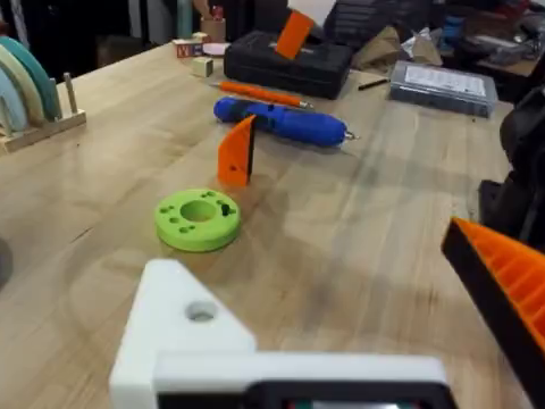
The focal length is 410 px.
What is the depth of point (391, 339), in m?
0.348
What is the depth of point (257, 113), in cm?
62.2
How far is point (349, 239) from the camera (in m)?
0.449
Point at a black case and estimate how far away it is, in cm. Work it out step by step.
Location: (310, 74)
Edge pixels: (225, 50), (347, 75)
Apparent span = √((347 − 225)² + (75 − 50)²) = 125 px
Actual span ≈ 23.4 cm
Distance from the camera = focal length × actual span ÷ apparent span = 410 × 23.4 ÷ 125 = 76.8 cm
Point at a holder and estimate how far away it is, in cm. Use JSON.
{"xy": [15, 140], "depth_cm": 53.4}
